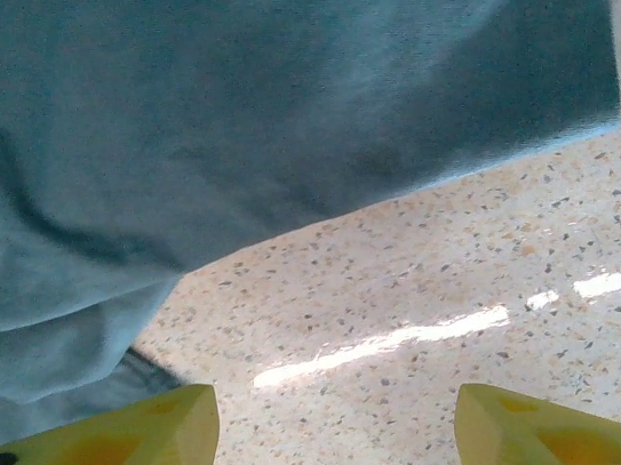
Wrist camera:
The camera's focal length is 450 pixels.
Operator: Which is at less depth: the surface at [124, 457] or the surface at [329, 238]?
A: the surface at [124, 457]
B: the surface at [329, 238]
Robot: A: the surface at [124, 457]
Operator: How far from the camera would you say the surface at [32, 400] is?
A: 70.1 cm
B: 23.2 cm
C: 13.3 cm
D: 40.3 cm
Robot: B: 23.2 cm
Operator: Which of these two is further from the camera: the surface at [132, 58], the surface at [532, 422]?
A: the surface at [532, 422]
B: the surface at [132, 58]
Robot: B: the surface at [132, 58]
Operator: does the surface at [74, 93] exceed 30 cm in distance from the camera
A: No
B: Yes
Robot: A: No
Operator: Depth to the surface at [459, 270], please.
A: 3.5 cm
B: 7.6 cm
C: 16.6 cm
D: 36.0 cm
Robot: C: 16.6 cm
